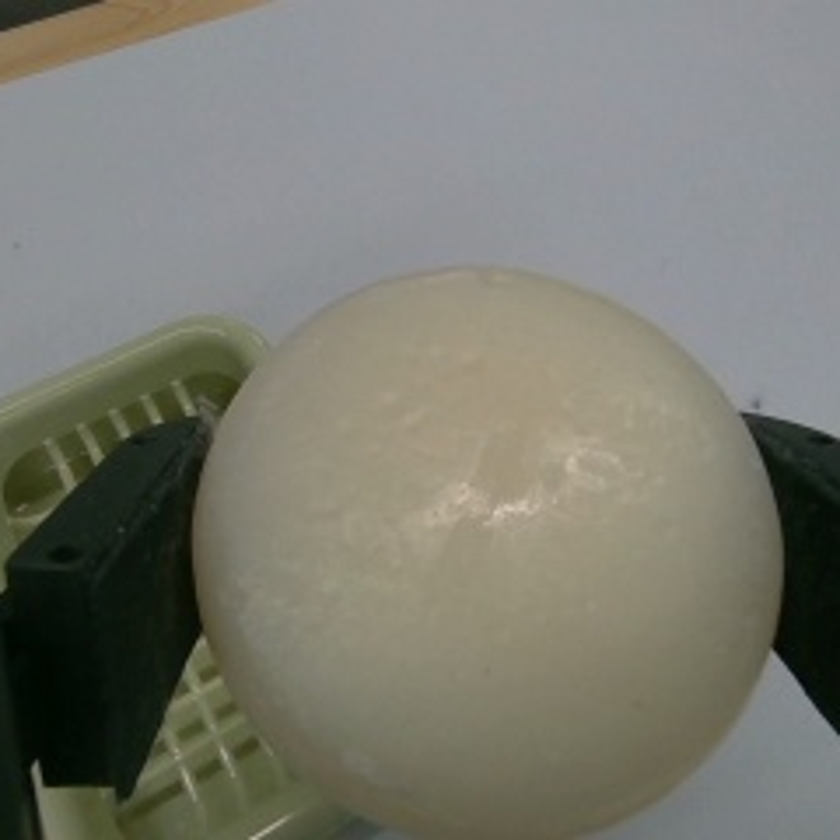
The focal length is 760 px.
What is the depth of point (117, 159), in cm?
27.3
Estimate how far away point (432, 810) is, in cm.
6.7
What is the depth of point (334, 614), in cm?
7.1
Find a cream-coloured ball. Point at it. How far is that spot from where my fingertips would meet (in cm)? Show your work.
Where the fingertips would meet: at (457, 470), depth ~ 11.4 cm
Cream-coloured ball: at (491, 551), depth ~ 7.0 cm
Ahead = object depth - fingertip depth = 7.0 - 11.4 = -4.4 cm
Right of the fingertips ~ 0.0 cm
Down from the fingertips ~ 0.5 cm
Distance = sqrt(ahead**2 + right**2 + down**2) = sqrt((-4.4)**2 + 0.0**2 + 0.5**2) = 4.4 cm
